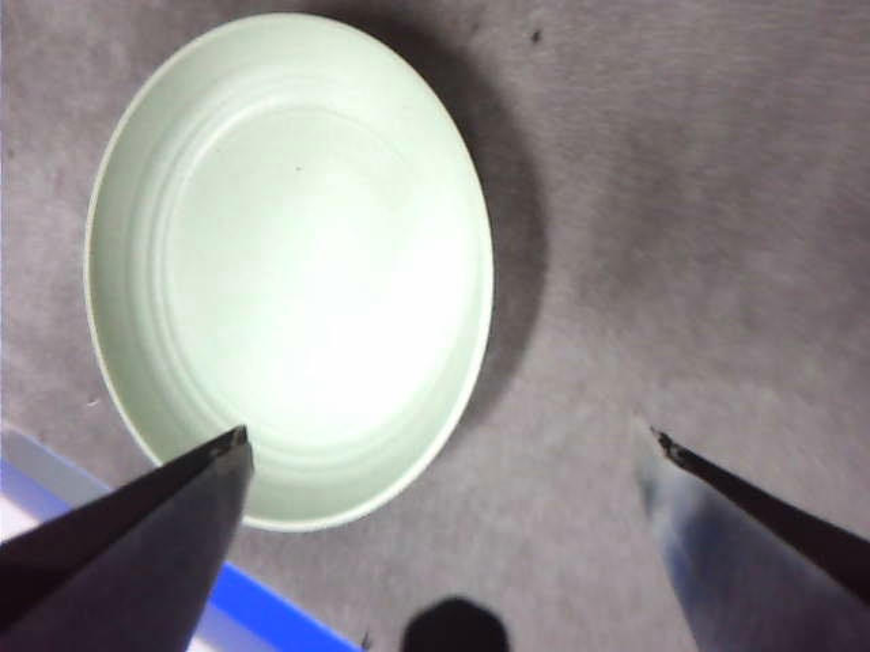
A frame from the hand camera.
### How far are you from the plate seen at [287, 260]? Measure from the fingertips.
15.1 cm

